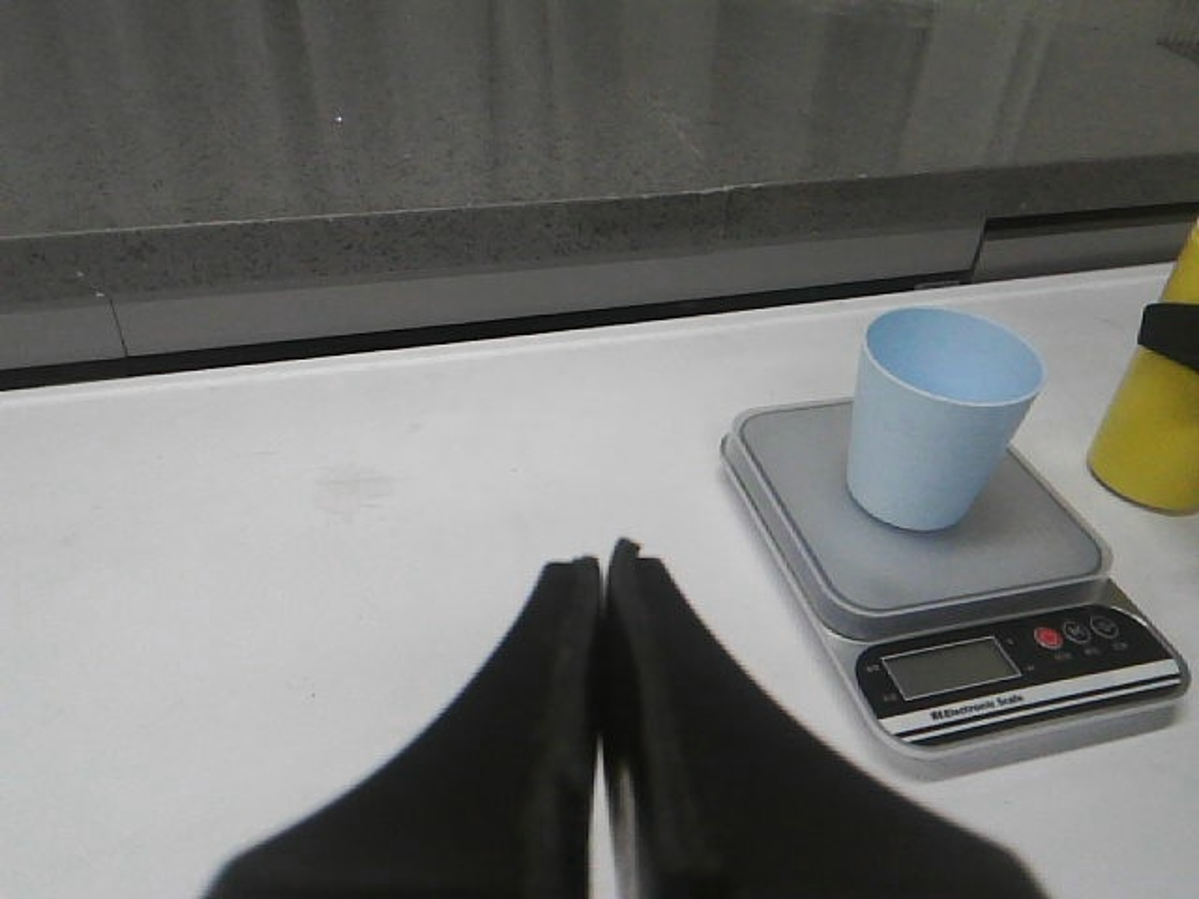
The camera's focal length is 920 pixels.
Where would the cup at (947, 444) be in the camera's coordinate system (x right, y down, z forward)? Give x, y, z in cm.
14.2, 1.3, 38.1

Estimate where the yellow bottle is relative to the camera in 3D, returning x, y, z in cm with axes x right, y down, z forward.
28.6, 1.5, 48.7

